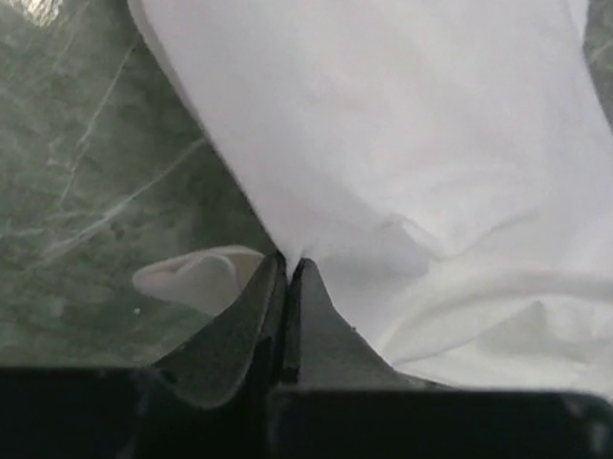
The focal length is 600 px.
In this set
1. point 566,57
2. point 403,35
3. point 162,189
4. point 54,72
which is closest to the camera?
point 54,72

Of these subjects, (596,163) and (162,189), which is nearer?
(162,189)

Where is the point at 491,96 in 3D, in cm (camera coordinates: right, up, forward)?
(10.2, 7.3, 32.3)

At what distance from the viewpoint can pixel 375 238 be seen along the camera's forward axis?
28.9 cm

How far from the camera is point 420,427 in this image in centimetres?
3.2

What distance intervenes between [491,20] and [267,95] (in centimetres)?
14.2

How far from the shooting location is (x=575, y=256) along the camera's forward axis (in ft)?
1.15

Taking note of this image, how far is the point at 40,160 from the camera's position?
0.802 ft

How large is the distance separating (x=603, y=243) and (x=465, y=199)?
0.11 metres

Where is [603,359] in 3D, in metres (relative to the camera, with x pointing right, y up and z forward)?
(0.188, -0.082, 0.376)

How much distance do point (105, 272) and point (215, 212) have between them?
0.185 ft

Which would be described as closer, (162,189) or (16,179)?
(16,179)

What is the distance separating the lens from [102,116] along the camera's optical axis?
252 millimetres

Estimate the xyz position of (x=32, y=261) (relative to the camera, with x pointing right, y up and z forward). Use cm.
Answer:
(-11.4, -1.3, 25.2)

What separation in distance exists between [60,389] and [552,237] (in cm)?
34.9

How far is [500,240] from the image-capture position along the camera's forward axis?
330 mm

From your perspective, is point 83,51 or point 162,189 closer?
point 83,51

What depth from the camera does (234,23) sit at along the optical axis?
257 mm

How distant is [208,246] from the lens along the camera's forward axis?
288 millimetres

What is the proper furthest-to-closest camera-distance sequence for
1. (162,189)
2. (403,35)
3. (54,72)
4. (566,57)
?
(566,57) > (403,35) > (162,189) > (54,72)

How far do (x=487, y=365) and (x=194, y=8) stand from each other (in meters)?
0.25

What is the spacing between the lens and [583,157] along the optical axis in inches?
14.00

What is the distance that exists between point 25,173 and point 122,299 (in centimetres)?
7.0
